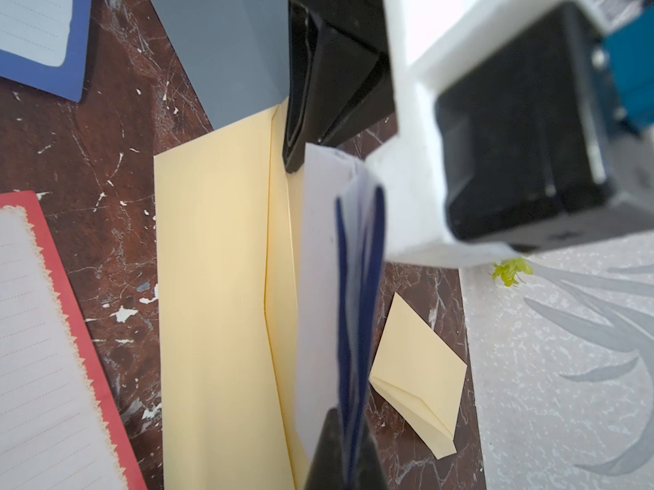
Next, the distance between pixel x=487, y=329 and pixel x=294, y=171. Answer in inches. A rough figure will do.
20 in

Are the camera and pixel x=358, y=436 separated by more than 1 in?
yes

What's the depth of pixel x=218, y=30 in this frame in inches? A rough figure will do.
11 in

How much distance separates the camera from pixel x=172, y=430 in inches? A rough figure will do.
8 in

